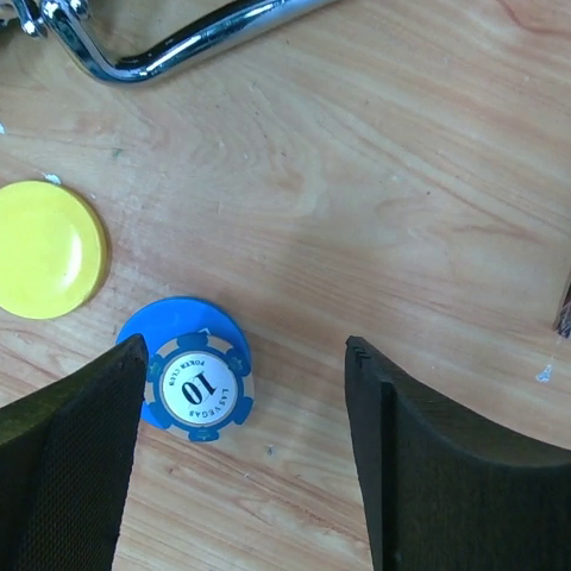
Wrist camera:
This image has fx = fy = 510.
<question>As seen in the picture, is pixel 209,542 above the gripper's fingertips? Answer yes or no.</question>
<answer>No.</answer>
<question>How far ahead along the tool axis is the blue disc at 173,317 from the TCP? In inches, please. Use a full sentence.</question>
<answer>Ignoring sideways offset, the blue disc at 173,317 is ahead of the fingertips along the tool axis by 1.1 in.</answer>
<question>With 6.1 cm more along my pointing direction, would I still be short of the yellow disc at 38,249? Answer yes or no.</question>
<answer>no</answer>
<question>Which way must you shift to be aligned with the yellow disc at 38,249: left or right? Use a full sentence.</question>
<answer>From the hand's current position, the yellow disc at 38,249 is to the left.</answer>
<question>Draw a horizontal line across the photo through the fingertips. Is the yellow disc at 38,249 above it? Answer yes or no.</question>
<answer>Yes.</answer>
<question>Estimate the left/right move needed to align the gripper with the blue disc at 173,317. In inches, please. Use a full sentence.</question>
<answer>The horizontal offset in the image from the tool tip to the blue disc at 173,317 is 1.1 in to the left.</answer>
